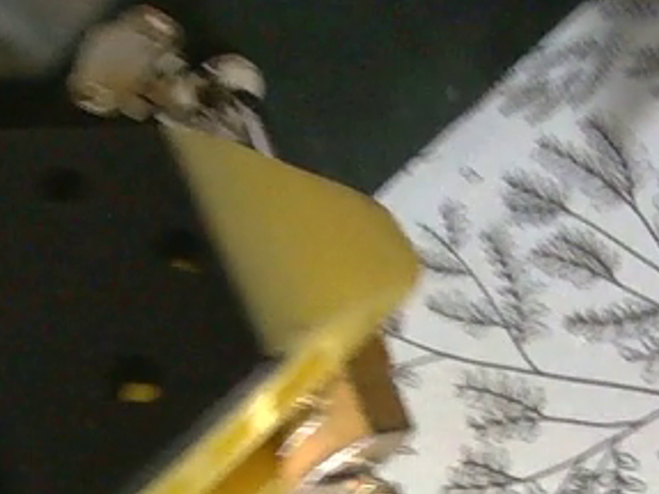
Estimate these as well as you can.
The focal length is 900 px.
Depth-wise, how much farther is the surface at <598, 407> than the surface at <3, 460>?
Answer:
My estimate is 7.0 centimetres.
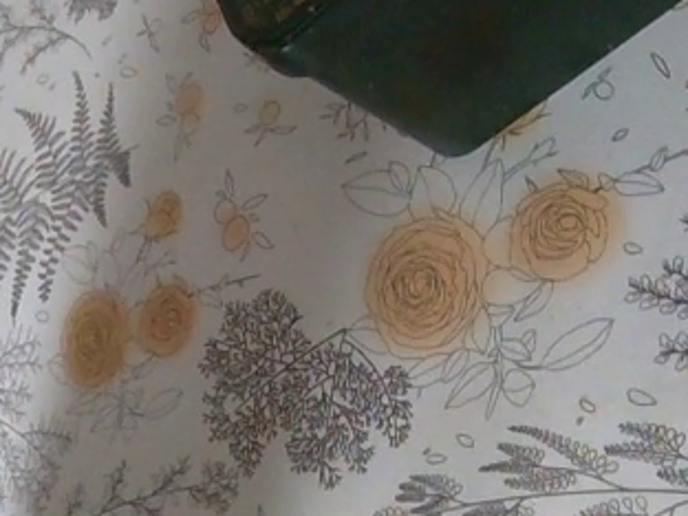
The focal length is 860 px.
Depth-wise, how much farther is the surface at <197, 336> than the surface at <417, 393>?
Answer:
My estimate is 5.5 centimetres.
